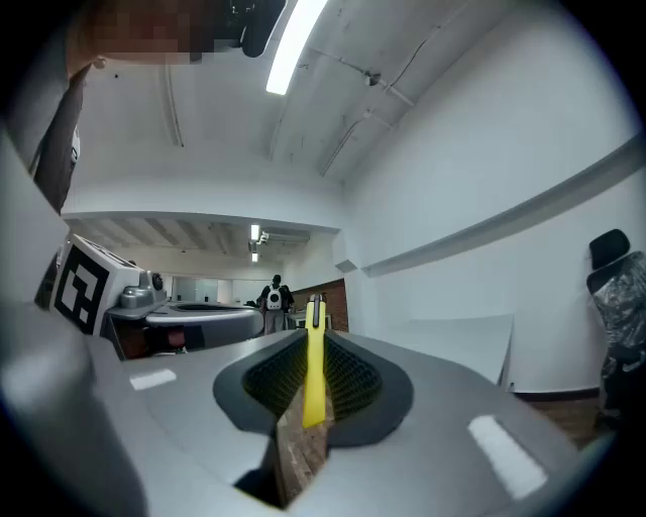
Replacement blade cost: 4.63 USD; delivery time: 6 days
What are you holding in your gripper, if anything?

I'm holding a yellow tool that looks like a utility knife between my dark, textured fingers.

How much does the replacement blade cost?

The replacement blade costs 4.63 USD.

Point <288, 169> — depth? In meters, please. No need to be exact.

2.1

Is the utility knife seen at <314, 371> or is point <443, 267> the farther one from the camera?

point <443, 267>

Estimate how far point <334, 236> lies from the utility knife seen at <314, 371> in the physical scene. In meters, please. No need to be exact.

2.3

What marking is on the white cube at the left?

A black and white square marker pattern.

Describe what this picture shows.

A wide-angle view from a gripper holding a yellow tool in a white-walled room, with a marked cube on the left, a person with a backpack in the distance and a black office chair on the right.

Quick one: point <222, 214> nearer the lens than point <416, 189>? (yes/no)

no

